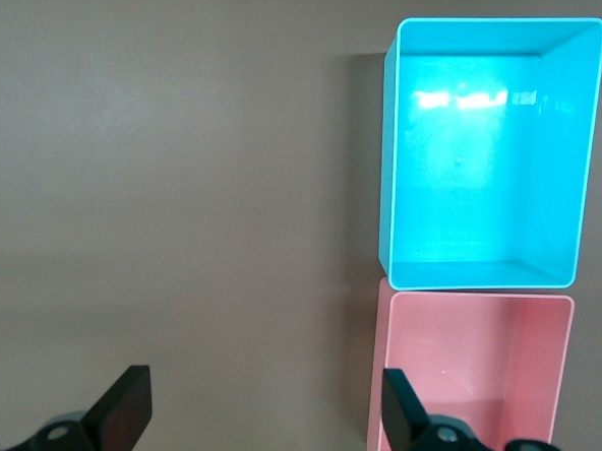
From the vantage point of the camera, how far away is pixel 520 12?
54.1 centimetres

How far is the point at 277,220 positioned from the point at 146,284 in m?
0.218

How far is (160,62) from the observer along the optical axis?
0.536 m

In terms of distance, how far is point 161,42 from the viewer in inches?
20.94

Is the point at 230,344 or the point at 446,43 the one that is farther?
the point at 230,344

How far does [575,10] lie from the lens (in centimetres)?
54.2

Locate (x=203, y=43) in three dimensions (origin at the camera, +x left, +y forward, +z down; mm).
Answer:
(132, 534, -247)

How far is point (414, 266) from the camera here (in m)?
0.568

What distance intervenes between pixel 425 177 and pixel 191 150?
1.102 ft

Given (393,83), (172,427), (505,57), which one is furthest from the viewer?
(172,427)

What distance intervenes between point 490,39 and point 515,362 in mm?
472

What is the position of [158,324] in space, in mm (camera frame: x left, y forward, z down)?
(218, 594, 152)

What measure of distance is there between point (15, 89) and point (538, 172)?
0.735 meters

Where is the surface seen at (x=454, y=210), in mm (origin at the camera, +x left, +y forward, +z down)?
(-224, 578, -21)

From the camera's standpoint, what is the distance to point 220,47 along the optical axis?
0.535 meters

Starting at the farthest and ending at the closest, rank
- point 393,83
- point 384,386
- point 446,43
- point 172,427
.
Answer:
point 172,427
point 446,43
point 393,83
point 384,386

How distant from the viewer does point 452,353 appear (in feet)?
2.007

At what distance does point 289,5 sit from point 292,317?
0.441 metres

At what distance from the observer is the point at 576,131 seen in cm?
48.4

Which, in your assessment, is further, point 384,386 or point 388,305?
point 388,305

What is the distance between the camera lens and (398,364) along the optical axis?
0.612 m

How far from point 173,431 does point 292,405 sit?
0.198m

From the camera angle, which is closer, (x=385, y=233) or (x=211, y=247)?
(x=385, y=233)
